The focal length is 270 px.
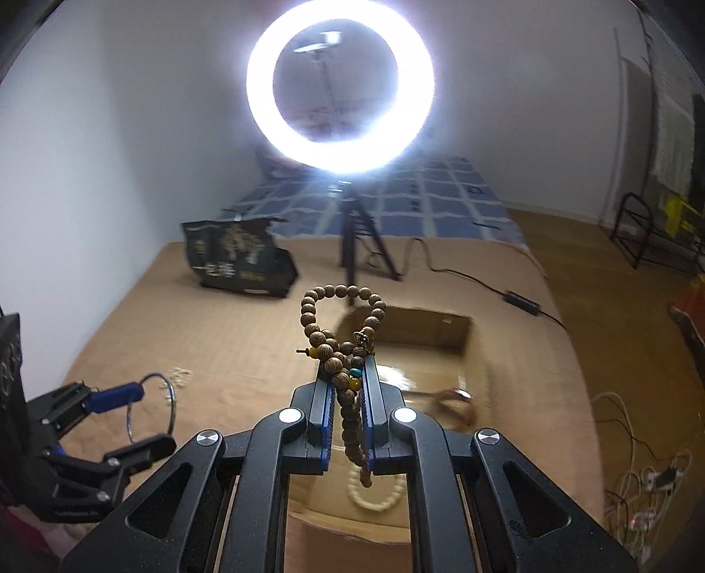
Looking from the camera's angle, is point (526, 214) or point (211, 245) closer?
point (211, 245)

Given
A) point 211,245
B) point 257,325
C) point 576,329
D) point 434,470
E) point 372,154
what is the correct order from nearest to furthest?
point 434,470 → point 372,154 → point 257,325 → point 211,245 → point 576,329

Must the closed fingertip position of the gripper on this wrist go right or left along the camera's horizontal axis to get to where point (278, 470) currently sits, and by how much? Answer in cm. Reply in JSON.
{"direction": "left", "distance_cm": 1.8}

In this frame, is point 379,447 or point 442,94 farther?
point 442,94

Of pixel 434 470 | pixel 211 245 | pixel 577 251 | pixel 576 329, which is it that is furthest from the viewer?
pixel 577 251

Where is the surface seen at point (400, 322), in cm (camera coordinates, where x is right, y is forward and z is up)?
(7.0, 34.7, -3.8)

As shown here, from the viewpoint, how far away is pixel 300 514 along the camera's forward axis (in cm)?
19.8

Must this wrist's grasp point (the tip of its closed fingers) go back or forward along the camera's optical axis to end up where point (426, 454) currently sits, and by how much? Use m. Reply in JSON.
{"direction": "back", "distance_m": 0.071}

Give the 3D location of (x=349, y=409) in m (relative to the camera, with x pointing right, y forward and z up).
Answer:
(0.001, 0.101, -0.046)

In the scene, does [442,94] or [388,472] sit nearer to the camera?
[388,472]

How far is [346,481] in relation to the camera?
23.2cm

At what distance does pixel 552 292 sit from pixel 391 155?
38.18 inches

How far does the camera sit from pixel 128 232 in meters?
0.543

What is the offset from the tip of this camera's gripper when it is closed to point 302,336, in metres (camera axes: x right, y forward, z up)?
(-0.068, 0.277, -0.029)

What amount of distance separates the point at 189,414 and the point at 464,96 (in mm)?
1701

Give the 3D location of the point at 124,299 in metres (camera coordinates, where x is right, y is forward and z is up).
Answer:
(-0.580, 0.532, -0.016)

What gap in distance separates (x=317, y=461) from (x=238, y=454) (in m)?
0.023

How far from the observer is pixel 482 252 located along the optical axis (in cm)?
52.9

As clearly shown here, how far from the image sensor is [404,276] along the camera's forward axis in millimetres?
498

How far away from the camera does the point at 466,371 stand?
1.005 ft

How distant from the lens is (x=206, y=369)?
36.6 cm

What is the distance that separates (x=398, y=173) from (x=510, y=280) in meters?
0.756

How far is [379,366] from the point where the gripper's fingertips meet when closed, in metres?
0.224

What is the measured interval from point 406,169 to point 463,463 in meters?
1.184

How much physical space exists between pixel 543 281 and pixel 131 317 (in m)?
0.898

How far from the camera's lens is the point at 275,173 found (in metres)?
1.136

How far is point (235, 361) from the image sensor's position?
1.233ft
